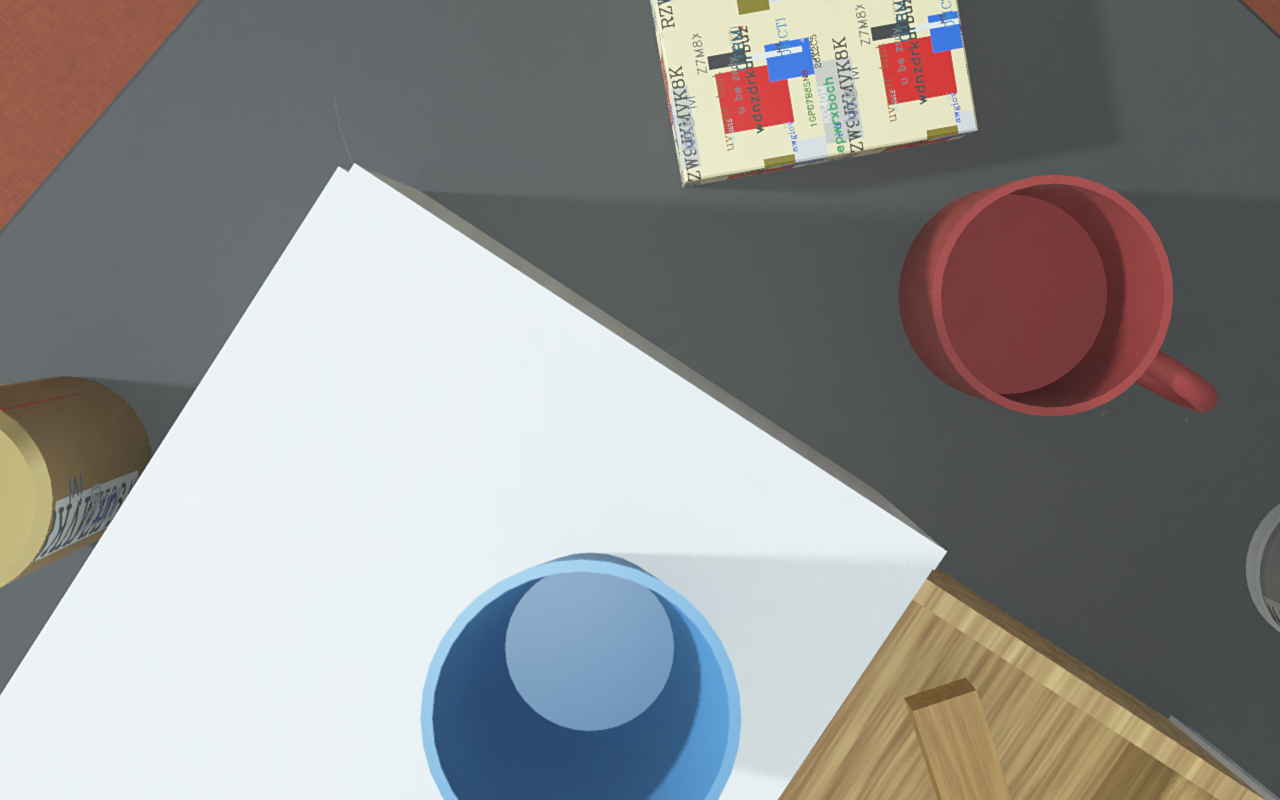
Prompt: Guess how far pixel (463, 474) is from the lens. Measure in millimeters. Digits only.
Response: 514

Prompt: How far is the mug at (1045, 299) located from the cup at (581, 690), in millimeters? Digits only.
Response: 261

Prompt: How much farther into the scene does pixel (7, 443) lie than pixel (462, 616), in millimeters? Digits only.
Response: 117

